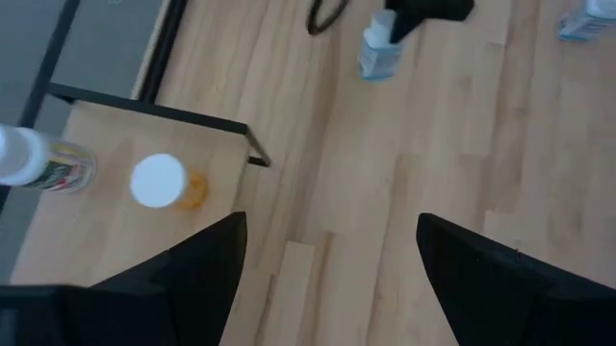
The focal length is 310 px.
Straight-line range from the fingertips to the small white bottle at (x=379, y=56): 348 mm.
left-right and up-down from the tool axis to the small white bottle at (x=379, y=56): Right: 78 mm / up: 64 mm.
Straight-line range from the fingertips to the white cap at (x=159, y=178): 193 mm.
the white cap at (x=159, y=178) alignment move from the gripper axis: Left: 132 mm / down: 32 mm.
